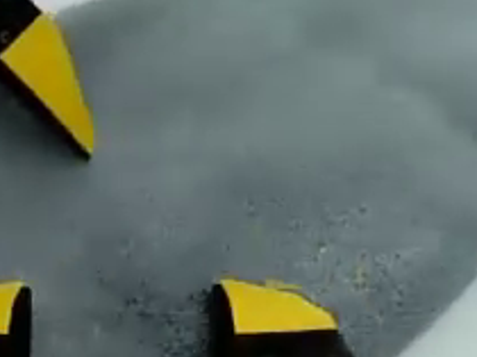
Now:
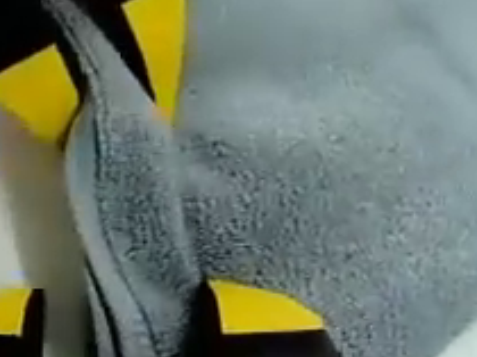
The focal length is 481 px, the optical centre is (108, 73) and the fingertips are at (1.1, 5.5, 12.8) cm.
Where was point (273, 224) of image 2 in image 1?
[197, 257]
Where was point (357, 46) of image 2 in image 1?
[286, 65]
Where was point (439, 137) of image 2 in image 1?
[380, 136]
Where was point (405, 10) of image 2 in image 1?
[338, 14]
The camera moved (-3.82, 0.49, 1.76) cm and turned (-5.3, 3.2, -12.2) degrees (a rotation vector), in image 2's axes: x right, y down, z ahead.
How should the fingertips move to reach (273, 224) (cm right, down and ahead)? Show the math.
In image 1: (197, 257)
Lens distortion: large, but it has little effect on this depth
Without the rotation = (197, 257) rotated by (5.3, -3.2, 12.2) degrees = (133, 218)
Shift in x = 133 - 273 = -140 px
Pixels from centre = 133 - 108 = 25 px
Depth = (focal length * move right - pixels from centre * move ahead) / shift = (481 * (-3.82) - 25 * 1.76) / (-140) = (-1837.42 - 44) / (-140) = -1881.42 / (-140) = 13.4 cm
Right of the camera ~ 5.0 cm
Down from the camera ~ 4.6 cm
From the fingertips = (right, down, depth) - fingertips = (5.0, 4.6, 13.4) - (1.1, 5.5, 12.8) = (3.9, -0.9, 0.6) cm
Is that point where the fingertips would close? maybe
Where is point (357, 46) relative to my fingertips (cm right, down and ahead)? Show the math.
In image 1: (286, 65)
Lens distortion: too large to triangulate
Estimated depth ~ 17.6 cm
Right of the camera ~ 10.1 cm
Down from the camera ~ -1.1 cm
From the fingertips = (right, down, depth) - fingertips = (10.1, -1.1, 17.6) - (1.1, 5.5, 12.8) = (9.0, -6.6, 4.8) cm
Is that point where the fingertips would close? no
